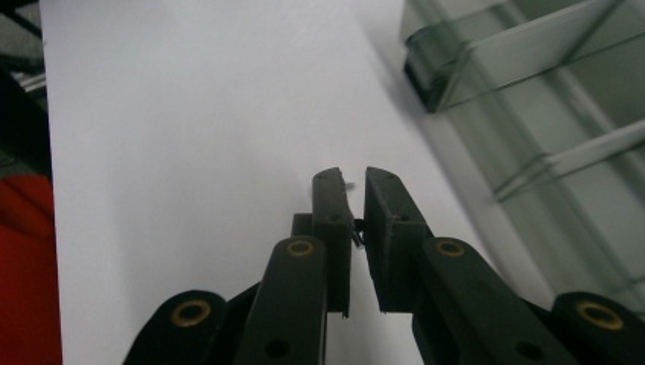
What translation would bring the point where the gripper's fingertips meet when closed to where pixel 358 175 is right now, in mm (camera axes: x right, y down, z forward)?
(7, -9, 36)

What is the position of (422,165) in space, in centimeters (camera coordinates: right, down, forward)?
(4.5, -0.8, 14.7)

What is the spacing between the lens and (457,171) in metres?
0.145

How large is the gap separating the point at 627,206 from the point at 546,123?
0.147 feet

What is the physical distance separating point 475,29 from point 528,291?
12.8 centimetres

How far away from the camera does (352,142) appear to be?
0.154 metres

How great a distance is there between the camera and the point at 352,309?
0.422 feet

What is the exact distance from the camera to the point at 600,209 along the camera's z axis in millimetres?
133

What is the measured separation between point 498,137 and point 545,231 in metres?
0.037

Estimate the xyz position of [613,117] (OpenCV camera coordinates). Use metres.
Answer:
(0.129, -0.029, 0.146)

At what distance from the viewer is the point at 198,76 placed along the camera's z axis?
174 millimetres

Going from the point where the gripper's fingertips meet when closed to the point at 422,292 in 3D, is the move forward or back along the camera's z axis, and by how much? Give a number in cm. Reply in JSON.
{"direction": "back", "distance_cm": 4.1}

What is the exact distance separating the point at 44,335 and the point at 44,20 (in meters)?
0.179

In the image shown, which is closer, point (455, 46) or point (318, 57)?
point (455, 46)

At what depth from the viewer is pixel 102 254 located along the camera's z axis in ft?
0.475

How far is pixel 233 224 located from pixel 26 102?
34.2 centimetres

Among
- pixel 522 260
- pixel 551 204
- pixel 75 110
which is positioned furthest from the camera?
pixel 75 110

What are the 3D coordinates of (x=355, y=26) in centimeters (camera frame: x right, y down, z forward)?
(1.8, -8.4, 17.8)

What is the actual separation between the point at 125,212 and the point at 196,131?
50 mm

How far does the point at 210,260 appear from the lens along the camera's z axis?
140 mm

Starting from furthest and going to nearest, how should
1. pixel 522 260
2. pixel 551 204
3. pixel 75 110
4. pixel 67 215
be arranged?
1. pixel 75 110
2. pixel 67 215
3. pixel 522 260
4. pixel 551 204

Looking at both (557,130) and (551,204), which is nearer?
(551,204)

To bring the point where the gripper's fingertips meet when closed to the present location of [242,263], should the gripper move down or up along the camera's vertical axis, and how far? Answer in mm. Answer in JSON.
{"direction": "down", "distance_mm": 28}

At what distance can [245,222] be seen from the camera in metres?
0.144

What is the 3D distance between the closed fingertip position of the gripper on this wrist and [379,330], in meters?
0.053

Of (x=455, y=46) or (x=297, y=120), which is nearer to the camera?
(x=455, y=46)

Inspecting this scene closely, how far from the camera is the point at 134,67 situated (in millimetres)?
180
